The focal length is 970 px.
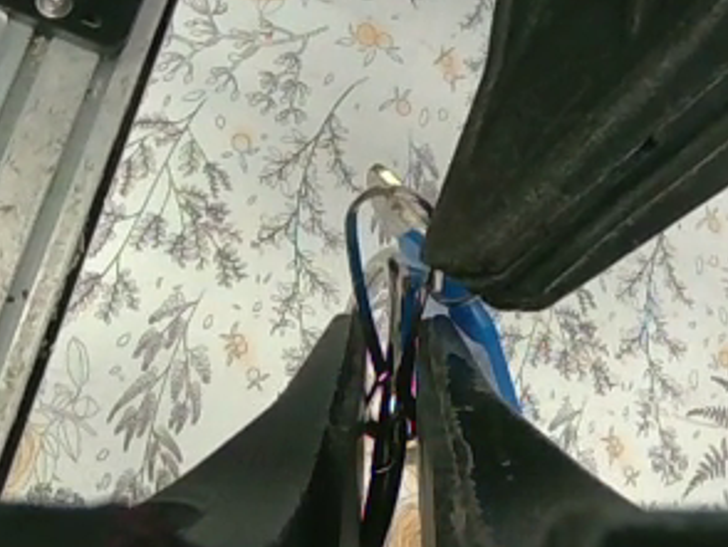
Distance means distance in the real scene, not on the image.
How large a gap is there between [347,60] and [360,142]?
0.044m

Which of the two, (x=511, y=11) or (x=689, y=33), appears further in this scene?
(x=511, y=11)

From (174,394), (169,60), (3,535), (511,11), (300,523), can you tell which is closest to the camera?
(3,535)

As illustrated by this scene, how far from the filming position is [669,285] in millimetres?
532

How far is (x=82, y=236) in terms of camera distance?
421mm

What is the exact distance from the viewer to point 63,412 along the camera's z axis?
39.9cm

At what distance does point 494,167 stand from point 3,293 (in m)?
0.326

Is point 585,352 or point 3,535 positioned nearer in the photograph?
point 3,535

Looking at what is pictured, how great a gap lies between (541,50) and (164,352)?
32.2cm

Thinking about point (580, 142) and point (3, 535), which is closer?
point (3, 535)

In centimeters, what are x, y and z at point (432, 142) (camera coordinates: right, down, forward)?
(3.5, -6.8, 49.4)

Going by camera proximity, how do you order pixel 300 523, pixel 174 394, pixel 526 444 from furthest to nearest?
pixel 174 394 > pixel 526 444 > pixel 300 523

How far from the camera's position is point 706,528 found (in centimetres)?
3.4

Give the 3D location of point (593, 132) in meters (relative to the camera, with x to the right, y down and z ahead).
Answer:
(0.025, -0.016, 0.106)

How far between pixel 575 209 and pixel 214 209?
34.3cm

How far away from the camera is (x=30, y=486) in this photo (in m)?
0.388

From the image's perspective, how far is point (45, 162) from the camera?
1.373 ft

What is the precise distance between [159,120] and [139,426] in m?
0.137

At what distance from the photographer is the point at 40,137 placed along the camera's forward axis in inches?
16.52

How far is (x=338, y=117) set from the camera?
1.564ft

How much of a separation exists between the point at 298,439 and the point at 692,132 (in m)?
0.055

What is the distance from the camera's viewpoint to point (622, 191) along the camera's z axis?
0.366 ft

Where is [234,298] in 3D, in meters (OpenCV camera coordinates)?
(-0.057, 0.011, 0.436)
